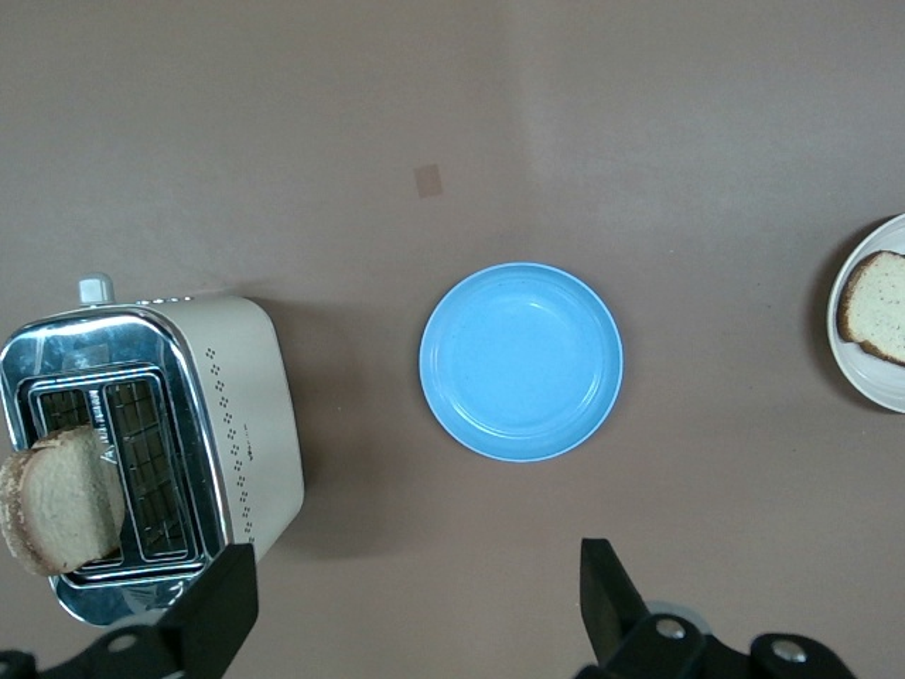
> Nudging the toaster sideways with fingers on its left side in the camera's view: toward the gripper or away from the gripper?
toward the gripper
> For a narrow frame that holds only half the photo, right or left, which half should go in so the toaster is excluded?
right
